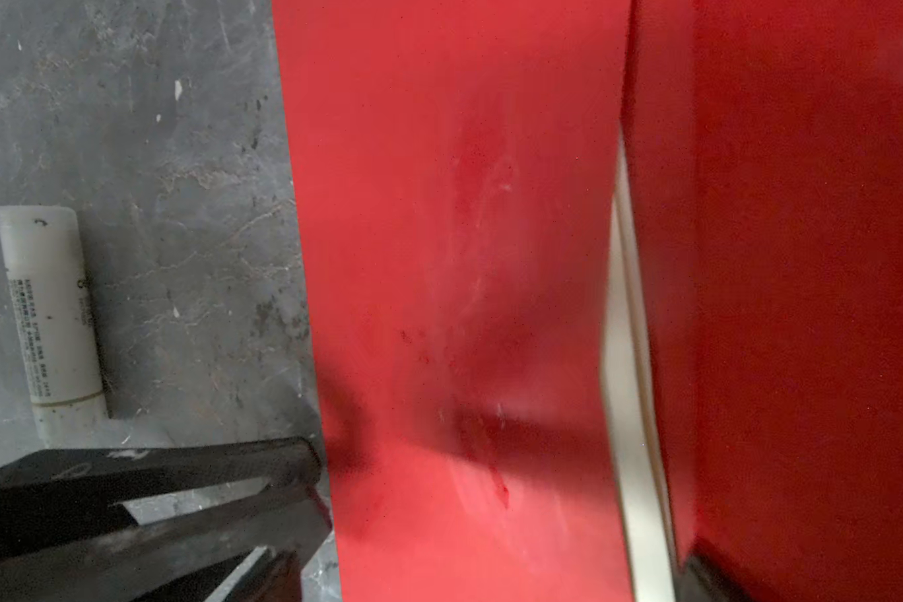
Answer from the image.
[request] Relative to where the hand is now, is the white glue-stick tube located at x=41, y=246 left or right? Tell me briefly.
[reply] Looks like left.
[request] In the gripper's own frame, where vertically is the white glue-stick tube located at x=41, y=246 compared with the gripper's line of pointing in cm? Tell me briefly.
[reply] Roughly 2.8 centimeters up.
